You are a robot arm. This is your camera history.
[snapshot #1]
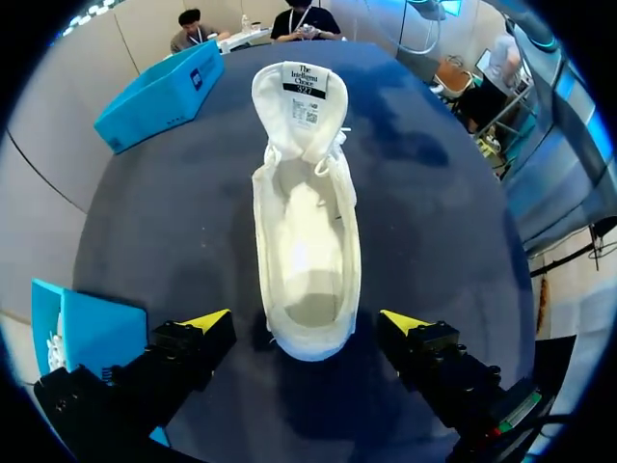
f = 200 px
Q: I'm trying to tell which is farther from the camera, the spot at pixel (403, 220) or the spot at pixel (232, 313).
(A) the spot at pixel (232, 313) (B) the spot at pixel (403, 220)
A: B
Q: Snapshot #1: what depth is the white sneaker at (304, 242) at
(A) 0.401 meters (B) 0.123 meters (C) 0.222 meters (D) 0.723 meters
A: C
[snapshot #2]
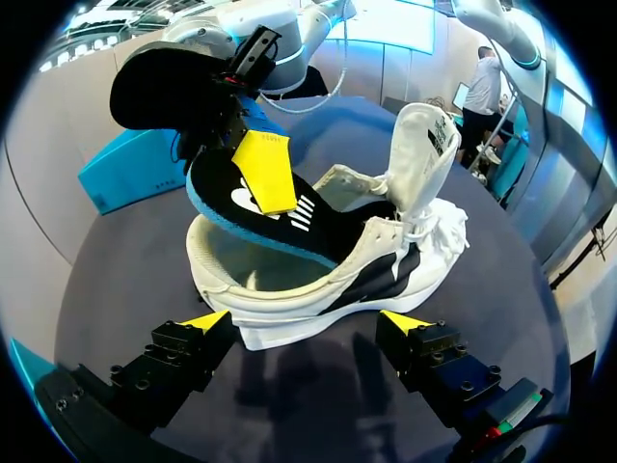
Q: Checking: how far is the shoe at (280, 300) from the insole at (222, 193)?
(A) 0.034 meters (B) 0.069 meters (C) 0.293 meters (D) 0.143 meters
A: B
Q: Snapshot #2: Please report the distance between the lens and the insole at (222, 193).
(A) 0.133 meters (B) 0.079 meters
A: B
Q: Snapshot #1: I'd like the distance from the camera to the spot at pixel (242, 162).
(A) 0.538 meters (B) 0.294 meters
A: B
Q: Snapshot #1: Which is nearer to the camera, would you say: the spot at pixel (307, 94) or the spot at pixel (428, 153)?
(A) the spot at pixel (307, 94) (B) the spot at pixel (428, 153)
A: A
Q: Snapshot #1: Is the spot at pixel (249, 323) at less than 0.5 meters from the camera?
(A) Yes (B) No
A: A
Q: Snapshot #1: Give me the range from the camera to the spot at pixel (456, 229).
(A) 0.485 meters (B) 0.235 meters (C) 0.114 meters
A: B
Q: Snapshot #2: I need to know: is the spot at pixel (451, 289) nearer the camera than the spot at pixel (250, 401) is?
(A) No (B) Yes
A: A
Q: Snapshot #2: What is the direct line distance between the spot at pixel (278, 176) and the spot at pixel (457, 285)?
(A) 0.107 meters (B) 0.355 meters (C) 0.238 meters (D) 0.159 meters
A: C
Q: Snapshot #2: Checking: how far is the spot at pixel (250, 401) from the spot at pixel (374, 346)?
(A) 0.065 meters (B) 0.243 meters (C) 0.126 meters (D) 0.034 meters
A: C
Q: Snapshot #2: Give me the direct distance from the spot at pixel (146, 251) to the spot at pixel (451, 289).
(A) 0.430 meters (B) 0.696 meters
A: A
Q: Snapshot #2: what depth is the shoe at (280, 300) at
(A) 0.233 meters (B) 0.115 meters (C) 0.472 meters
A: B
